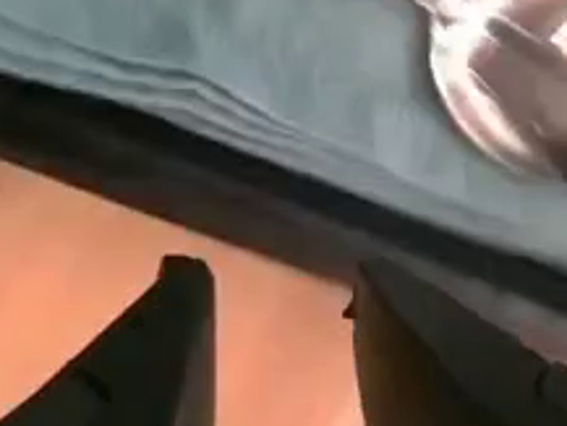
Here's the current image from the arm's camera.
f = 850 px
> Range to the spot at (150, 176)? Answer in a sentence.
It's roughly 147 millimeters from the lens.
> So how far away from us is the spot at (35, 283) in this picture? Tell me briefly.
Roughly 170 millimeters.
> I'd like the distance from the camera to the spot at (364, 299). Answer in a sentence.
I'd estimate 98 millimeters.
